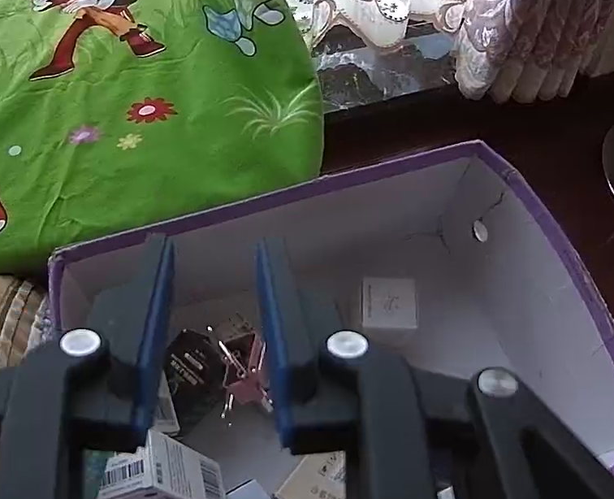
Input: Is it pixel x=584, y=93 or pixel x=412, y=394 that's farther from the camera?
Output: Pixel x=584, y=93
Input: Tell me the distance between the camera and pixel x=102, y=357.
Output: 7.8 cm
Input: How much farther into the scene does pixel x=591, y=197 lie than pixel x=188, y=71?
Output: 73.1 cm
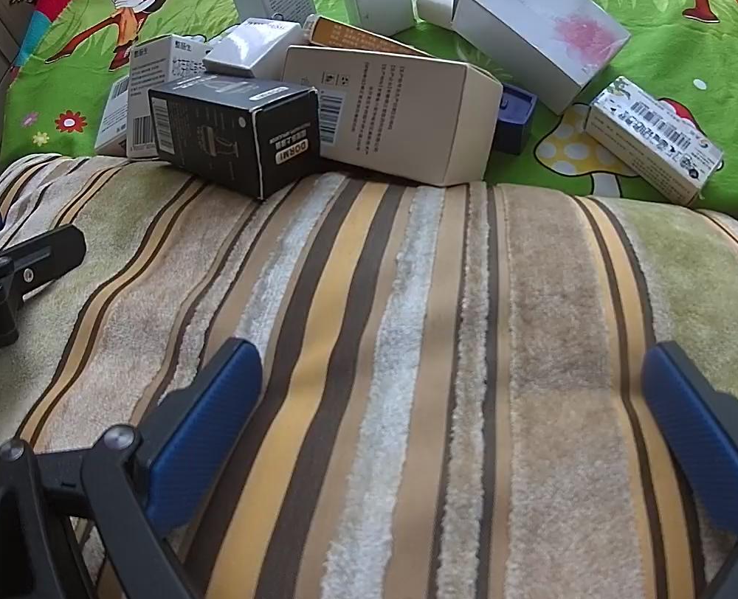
Input: Is it pixel x=550, y=167 or pixel x=638, y=136 that's farther from the camera?
Output: Pixel x=550, y=167
Input: Tell me the distance between the camera and pixel x=102, y=192.
Output: 19.8 cm
Input: How much farther into the scene does pixel x=395, y=33 lie than pixel x=365, y=505?
Output: 18.7 cm
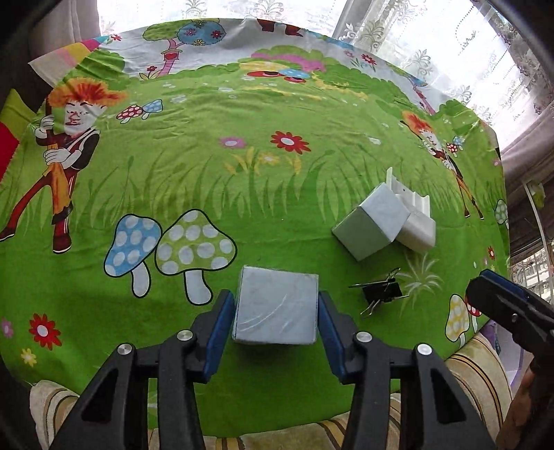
Input: Is it pixel x=188, y=367 or pixel x=315, y=388 that's farther from the camera?
Output: Pixel x=315, y=388
Input: Tell me the distance between the camera and pixel x=162, y=145.
Output: 17.4 cm
